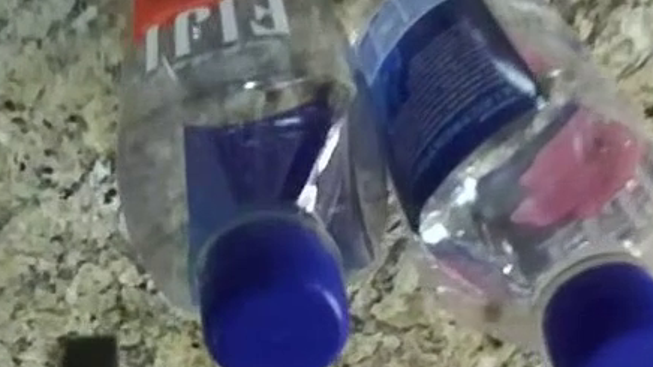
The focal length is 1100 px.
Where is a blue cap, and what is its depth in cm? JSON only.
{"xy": [626, 346], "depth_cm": 23.0}
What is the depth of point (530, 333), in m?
0.273
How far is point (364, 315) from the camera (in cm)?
44.4
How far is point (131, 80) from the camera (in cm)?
28.1
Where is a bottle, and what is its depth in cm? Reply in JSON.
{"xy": [553, 207], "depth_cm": 25.6}
